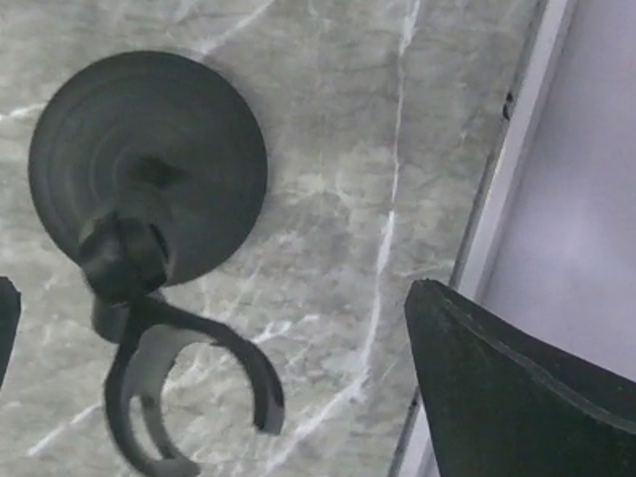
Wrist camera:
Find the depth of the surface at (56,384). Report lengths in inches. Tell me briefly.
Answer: Somewhere near 13.8 in.
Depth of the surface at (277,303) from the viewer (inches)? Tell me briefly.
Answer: 14.3 in from the camera.
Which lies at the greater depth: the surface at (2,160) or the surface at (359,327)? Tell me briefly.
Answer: The surface at (359,327) is more distant.
